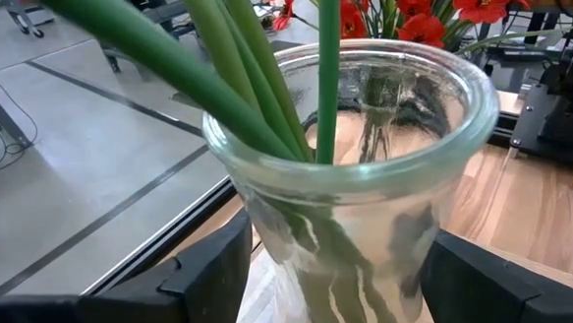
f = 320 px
Q: With depth held fixed, what translation aligns the gripper with the tulip stems near (275, 89)?
A: left: 18 millimetres / up: 50 millimetres
